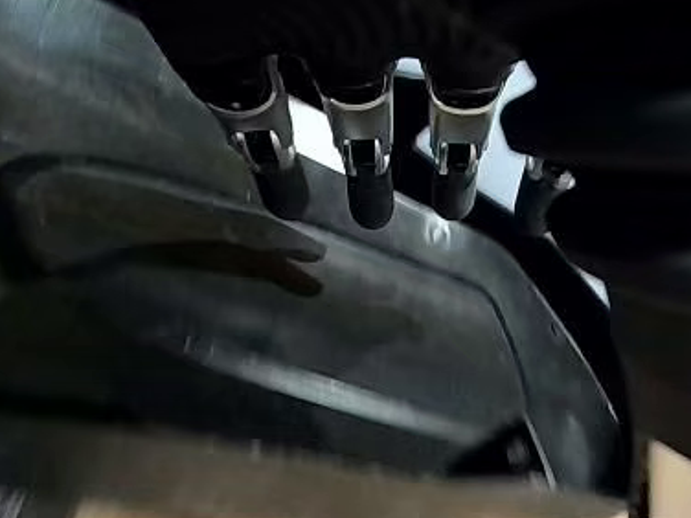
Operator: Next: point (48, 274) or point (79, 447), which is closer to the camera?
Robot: Going with point (79, 447).
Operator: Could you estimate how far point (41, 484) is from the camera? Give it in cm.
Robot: Close to 11.8 centimeters.
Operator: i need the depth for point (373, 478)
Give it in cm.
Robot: The depth is 13.6 centimeters.
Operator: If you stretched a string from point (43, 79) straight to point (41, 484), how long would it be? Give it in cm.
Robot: Approximately 11.9 centimeters.
